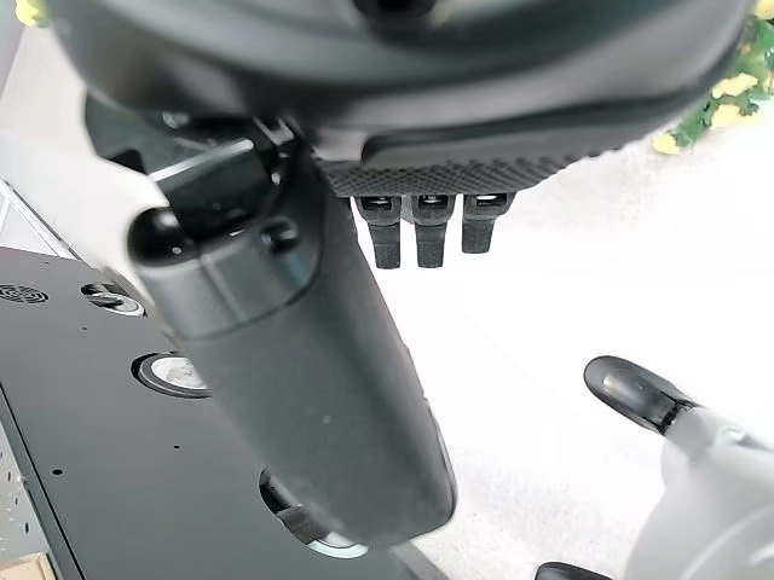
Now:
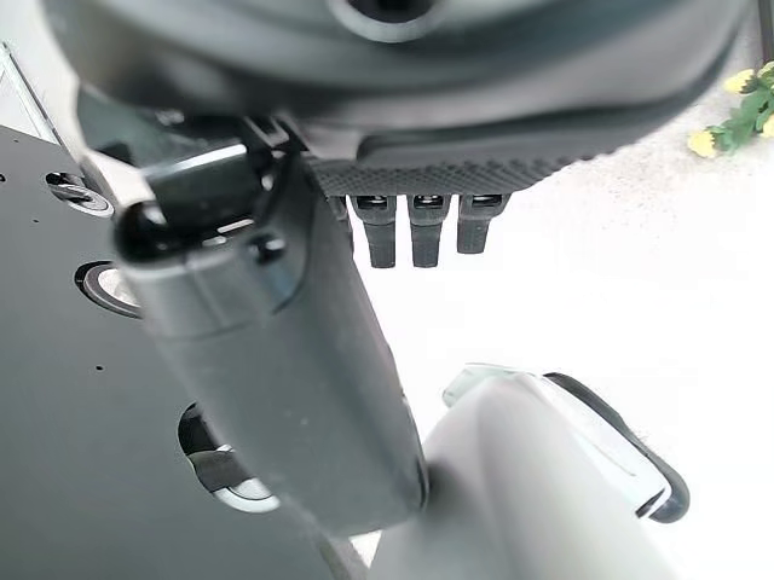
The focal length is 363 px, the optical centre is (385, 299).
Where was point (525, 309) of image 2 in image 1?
[559, 306]
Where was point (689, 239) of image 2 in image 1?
[680, 219]
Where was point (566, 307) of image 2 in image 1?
[595, 296]
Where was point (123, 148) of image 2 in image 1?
on the gripper
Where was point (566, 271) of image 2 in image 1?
[585, 266]
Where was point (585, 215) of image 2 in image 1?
[588, 218]
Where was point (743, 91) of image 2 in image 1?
hidden
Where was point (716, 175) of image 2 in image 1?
[684, 166]
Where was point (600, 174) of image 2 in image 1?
[590, 185]
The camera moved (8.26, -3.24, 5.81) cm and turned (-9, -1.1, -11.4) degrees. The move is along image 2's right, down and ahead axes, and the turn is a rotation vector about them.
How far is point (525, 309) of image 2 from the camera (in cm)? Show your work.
Same point in image 1: (559, 306)
Lens distortion: small
Without the rotation = (559, 306) rotated by (9, 1.1, 11.4) degrees = (569, 284)
Parallax in x = 569 - 525 = 44 px
Pixels from centre = 569 - 385 = 184 px
Depth = (focal length * move right - pixels from centre * move ahead) / parallax = (363 * 8.26 - 184 * 5.81) / 44 = (2998.38 - 1069.04) / 44 = 1929.34 / 44 = 43.8 cm
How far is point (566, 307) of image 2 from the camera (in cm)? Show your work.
Same point in image 1: (595, 296)
Lens distortion: small
Without the rotation = (595, 296) rotated by (9, 1.1, 11.4) degrees = (607, 282)
Parallax in x = 607 - 566 = 41 px
Pixels from centre = 607 - 385 = 222 px
Depth = (focal length * move right - pixels from centre * move ahead) / parallax = (363 * 8.26 - 222 * 5.81) / 41 = (2998.38 - 1289.82) / 41 = 1708.56 / 41 = 41.7 cm
